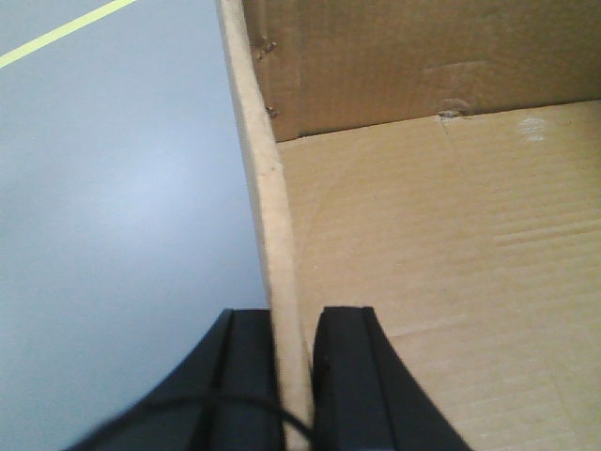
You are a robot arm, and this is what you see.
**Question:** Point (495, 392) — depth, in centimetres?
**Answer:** About 25.5 centimetres from the camera.

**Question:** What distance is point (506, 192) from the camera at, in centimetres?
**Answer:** Roughly 32.3 centimetres.

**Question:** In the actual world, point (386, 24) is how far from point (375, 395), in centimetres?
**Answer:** About 24.5 centimetres.

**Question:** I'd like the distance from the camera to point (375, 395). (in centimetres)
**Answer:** The camera is 7.5 centimetres from point (375, 395).

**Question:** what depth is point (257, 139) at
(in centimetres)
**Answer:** Somewhere near 10.3 centimetres.

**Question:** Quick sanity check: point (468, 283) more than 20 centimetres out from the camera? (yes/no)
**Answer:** yes

